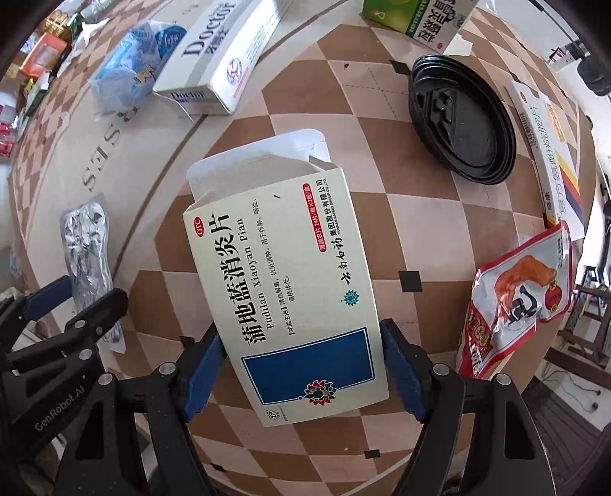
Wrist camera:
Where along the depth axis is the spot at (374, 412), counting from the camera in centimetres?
12.8 cm

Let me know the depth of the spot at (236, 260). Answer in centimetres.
9.4 cm

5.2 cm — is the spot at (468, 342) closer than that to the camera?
no

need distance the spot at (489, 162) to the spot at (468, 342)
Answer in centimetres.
11.9 cm

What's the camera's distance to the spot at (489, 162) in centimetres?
10.9 cm

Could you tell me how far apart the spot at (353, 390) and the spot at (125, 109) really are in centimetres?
25.7 cm

